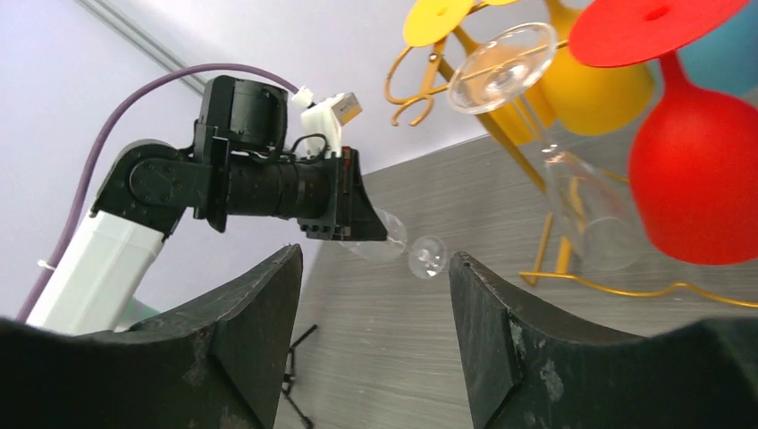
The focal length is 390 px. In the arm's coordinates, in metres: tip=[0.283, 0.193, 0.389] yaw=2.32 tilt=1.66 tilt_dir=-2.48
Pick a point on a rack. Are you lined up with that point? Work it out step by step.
Rack: at (438, 66)
Spot straight below the gripper: below the picture
Offset right in the picture ≈ 0.030 m
Offset up in the picture ≈ 0.204 m
Picture right, in the arm's axes = (cos(yaw), sin(yaw)) = (cos(2.32), sin(2.32)) = (-0.681, 0.732)
Picture up, in the arm's axes = (-sin(yaw), cos(yaw)) = (-0.732, -0.681)
Move = offset right × picture right + offset up × picture up = 0.030 × (-0.681, 0.732) + 0.204 × (-0.732, -0.681) = (-0.170, -0.117) m
Target = tip + move = (0.283, 0.193) + (-0.170, -0.117) = (0.113, 0.076) m
Distance to move = √((-0.170)² + (-0.117)²) = 0.206 m
Lined up (within 0.02 m)? 0.206 ≥ 0.02, so no
